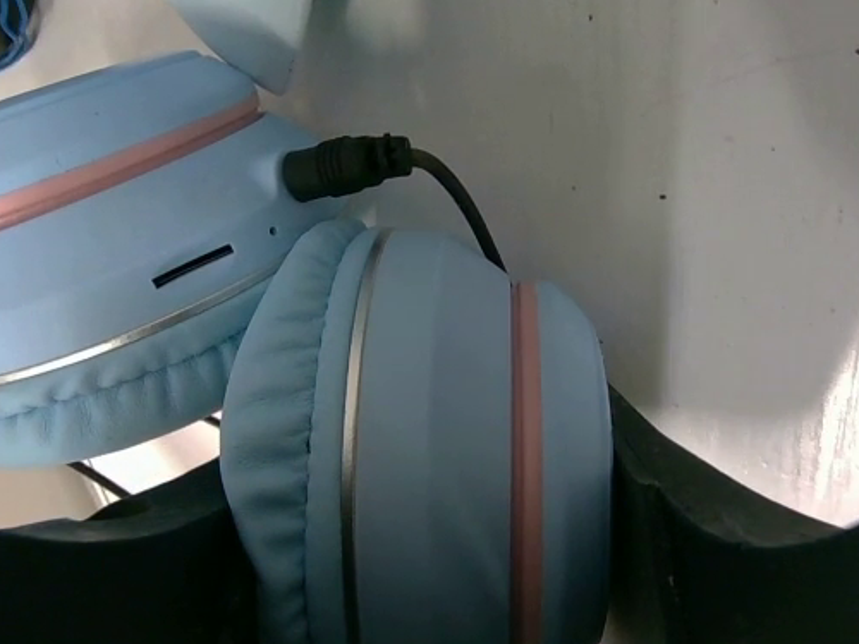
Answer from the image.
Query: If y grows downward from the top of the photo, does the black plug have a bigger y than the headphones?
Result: No.
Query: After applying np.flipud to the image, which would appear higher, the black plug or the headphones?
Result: The headphones.
